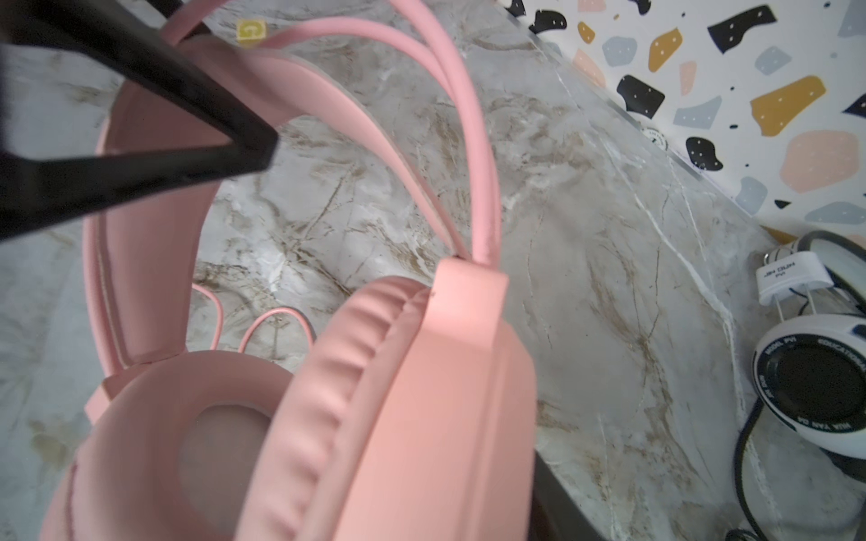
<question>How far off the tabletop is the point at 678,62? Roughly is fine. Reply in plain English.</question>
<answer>Measured up from the tabletop, the point at 678,62 is at 5 centimeters.</answer>
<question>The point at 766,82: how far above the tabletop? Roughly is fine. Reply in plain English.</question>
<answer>Relative to the tabletop, the height of the point at 766,82 is 8 centimeters.</answer>
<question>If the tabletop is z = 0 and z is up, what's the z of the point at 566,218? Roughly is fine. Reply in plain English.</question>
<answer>Relative to the tabletop, the height of the point at 566,218 is 0 centimeters.</answer>
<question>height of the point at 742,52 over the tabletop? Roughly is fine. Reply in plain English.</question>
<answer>The point at 742,52 is 8 centimeters above the tabletop.</answer>
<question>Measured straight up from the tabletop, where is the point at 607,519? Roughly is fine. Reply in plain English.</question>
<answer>Relative to the tabletop, the height of the point at 607,519 is 0 centimeters.</answer>
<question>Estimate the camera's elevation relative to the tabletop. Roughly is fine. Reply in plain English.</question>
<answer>The lens's height over the tabletop is 27 centimeters.</answer>
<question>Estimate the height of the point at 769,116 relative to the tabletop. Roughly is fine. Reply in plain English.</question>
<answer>The point at 769,116 is 6 centimeters above the tabletop.</answer>
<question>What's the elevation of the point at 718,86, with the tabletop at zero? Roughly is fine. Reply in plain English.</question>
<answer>Measured up from the tabletop, the point at 718,86 is at 5 centimeters.</answer>
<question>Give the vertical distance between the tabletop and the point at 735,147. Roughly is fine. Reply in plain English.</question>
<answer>The point at 735,147 is 2 centimeters above the tabletop.</answer>
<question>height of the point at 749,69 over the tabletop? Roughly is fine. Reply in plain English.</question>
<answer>Relative to the tabletop, the height of the point at 749,69 is 8 centimeters.</answer>
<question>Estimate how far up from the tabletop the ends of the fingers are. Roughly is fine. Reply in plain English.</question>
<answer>To bring its tips level with the tabletop, the hand must descend 17 centimeters.</answer>
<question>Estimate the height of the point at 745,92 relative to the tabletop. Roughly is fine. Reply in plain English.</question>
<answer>Measured up from the tabletop, the point at 745,92 is at 6 centimeters.</answer>
